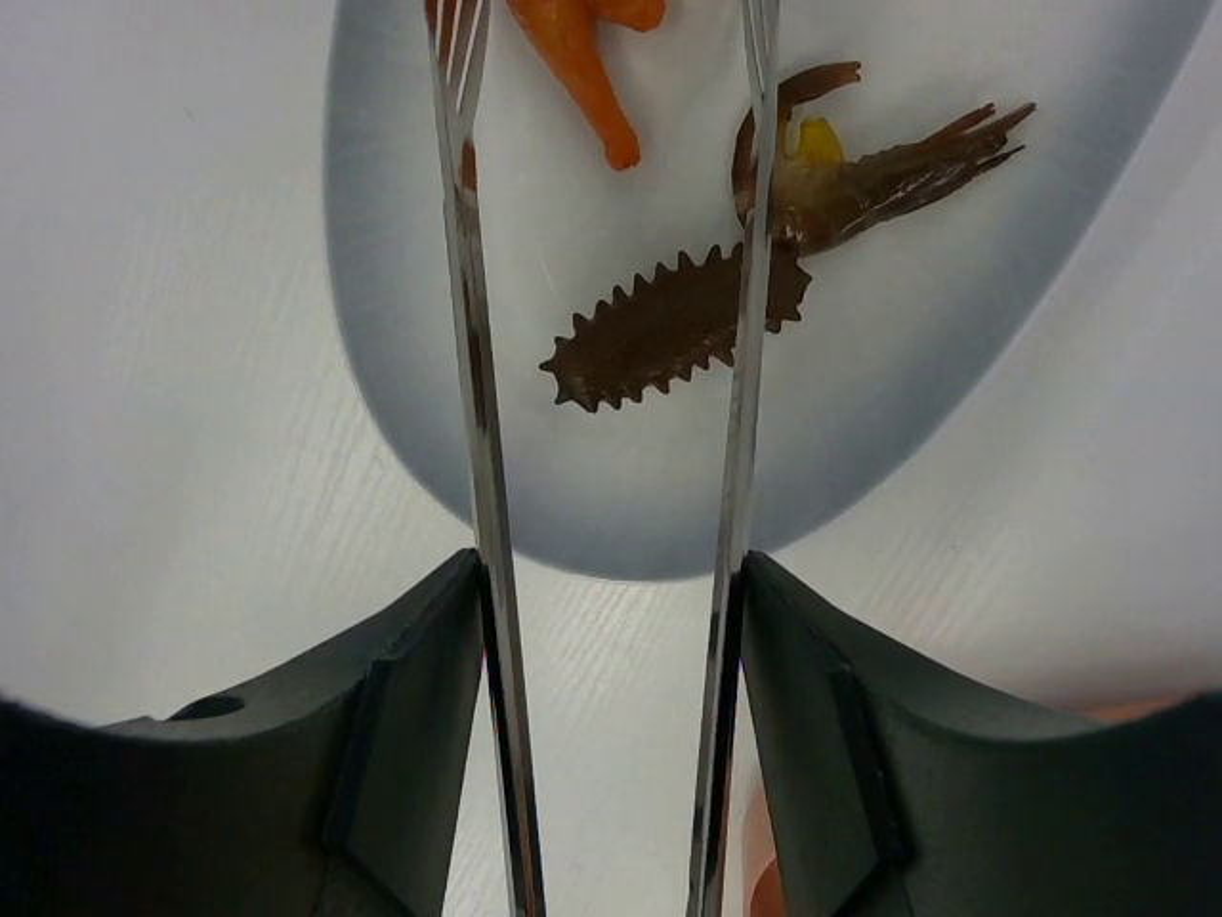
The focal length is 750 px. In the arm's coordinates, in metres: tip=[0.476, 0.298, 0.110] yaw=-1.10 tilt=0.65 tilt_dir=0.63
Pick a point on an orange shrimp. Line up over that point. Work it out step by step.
Orange shrimp: pixel (575, 42)
Going straight down, the gripper lands at: (645, 469)
Gap right in the picture ≈ -0.017 m
Gap up in the picture ≈ 0.115 m
Picture right, in the arm's axes = (cos(yaw), sin(yaw)) = (cos(-1.10), sin(-1.10)) = (0.454, -0.891)
Picture up, in the arm's axes = (-sin(yaw), cos(yaw)) = (0.891, 0.454)
Move = gap right × picture right + gap up × picture up = -0.017 × (0.454, -0.891) + 0.115 × (0.891, 0.454) = (0.095, 0.067) m
Goal = tip + move = (0.476, 0.298) + (0.095, 0.067) = (0.571, 0.365) m
Distance to move = √(0.095² + 0.067²) = 0.116 m
Lined up already (within 0.02 m)? 0.116 ≥ 0.02, so no
